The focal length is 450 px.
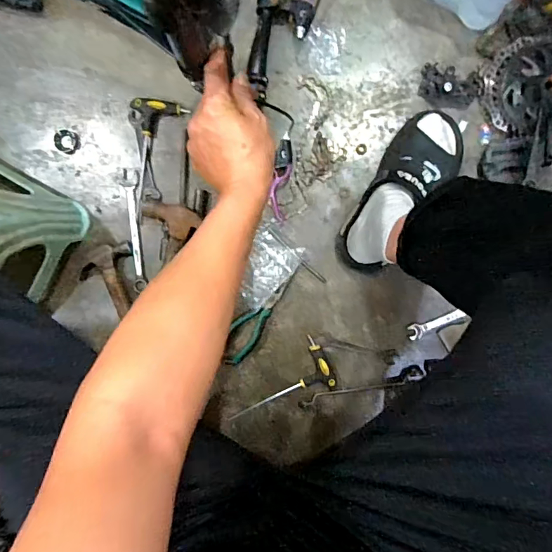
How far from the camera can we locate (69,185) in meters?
0.798

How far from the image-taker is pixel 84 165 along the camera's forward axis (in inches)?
31.22

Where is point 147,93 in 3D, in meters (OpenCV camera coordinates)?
(-0.221, -0.314, 0.767)

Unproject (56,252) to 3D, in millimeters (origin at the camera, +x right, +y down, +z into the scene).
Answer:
(-370, -40, 755)

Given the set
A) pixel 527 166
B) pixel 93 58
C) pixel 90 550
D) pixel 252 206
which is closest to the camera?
pixel 90 550

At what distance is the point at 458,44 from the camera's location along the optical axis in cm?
74.0

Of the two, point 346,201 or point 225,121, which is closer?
point 225,121

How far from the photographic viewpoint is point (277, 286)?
2.508 feet

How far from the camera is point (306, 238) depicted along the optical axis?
77.0 centimetres

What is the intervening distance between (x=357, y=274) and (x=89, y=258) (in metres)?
0.467

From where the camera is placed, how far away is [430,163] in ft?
2.233

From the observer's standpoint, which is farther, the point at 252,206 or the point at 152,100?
the point at 152,100

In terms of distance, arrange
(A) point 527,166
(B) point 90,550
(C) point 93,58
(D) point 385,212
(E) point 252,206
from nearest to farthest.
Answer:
(B) point 90,550 < (E) point 252,206 < (D) point 385,212 < (A) point 527,166 < (C) point 93,58

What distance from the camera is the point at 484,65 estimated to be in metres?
0.713

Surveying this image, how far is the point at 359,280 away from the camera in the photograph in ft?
2.518

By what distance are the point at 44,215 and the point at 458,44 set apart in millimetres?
726

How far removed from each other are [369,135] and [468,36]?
21.9 cm

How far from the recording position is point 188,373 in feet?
1.091

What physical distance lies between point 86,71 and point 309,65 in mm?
388

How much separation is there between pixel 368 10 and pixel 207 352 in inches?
25.99

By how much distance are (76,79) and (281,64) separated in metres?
0.360

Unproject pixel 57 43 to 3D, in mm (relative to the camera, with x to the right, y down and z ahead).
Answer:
(-378, -403, 777)

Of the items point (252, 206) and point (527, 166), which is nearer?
point (252, 206)
